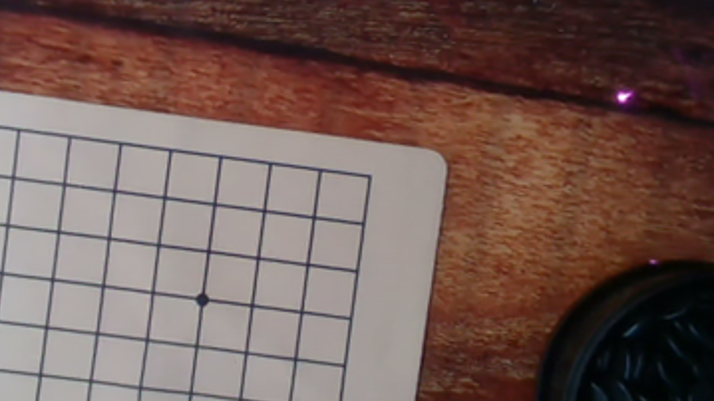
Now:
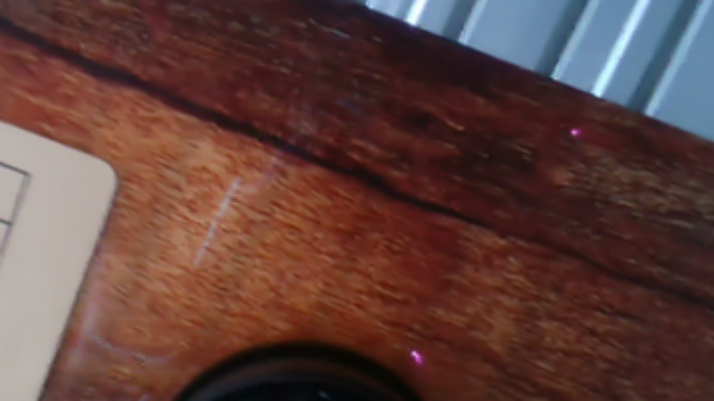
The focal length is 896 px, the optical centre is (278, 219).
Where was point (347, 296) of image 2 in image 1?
[669, 219]
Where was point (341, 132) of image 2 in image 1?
[630, 77]
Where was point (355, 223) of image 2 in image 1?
[660, 154]
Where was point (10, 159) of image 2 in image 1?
[352, 167]
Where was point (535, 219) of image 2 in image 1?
out of view
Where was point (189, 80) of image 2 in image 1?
[491, 64]
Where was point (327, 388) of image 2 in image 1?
[705, 284]
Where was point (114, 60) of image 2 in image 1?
[423, 62]
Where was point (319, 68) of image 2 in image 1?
[599, 28]
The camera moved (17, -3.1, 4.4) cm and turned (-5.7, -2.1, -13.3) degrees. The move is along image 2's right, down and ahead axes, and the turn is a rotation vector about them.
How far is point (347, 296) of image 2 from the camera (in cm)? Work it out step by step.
Match in image 1: (669, 219)
Lens distortion: small
Without the rotation = (669, 219) rotated by (5.7, 2.1, 13.3) degrees = (708, 225)
Shift in x = 708 − 347 = 361 px
Pixels from centre = 708 − 278 = 430 px
Depth = (focal length × move right − pixels from centre × move ahead) / shift = (896 × 17 − 430 × 4.4) / 361 = (15232 − 1892) / 361 = 13340 / 361 = 37.0 cm
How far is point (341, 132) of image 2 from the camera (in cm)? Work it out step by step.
Match in image 1: (630, 77)
Lens distortion: small
Without the rotation = (630, 77) rotated by (5.7, 2.1, 13.3) degrees = (709, 74)
Shift in x = 709 − 341 = 368 px
Pixels from centre = 709 − 278 = 431 px
Depth = (focal length × move right − pixels from centre × move ahead) / shift = (896 × 17 − 431 × 4.4) / 368 = (15232 − 1896.4) / 368 = 13335.6 / 368 = 36.2 cm
